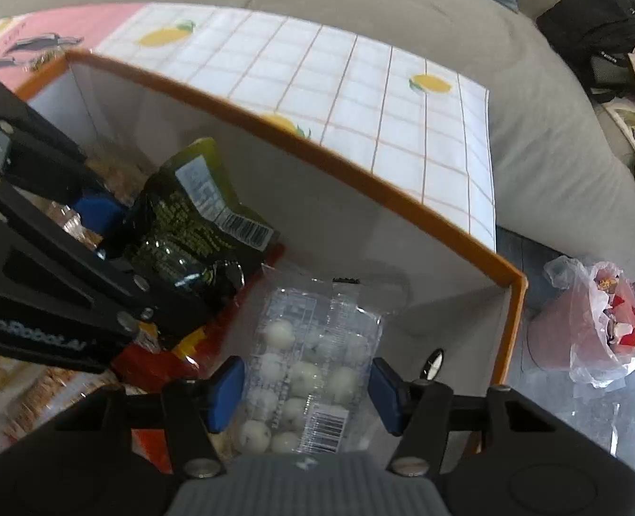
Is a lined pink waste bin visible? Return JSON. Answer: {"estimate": true}
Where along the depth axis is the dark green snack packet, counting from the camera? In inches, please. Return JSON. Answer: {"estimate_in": 5.8}
